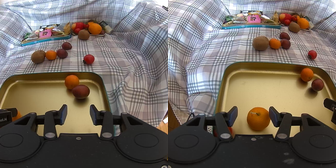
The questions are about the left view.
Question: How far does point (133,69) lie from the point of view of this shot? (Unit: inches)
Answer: Roughly 11 inches.

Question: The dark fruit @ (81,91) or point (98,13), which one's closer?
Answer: The dark fruit @ (81,91) is the nearer one.

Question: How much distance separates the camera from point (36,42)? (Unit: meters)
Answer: Looks like 0.44 meters.

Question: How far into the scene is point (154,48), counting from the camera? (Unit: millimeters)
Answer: I'd say 277 millimeters.

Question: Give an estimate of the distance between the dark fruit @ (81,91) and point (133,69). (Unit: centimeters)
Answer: It's about 20 centimeters.

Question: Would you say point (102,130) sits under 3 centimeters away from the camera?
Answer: no

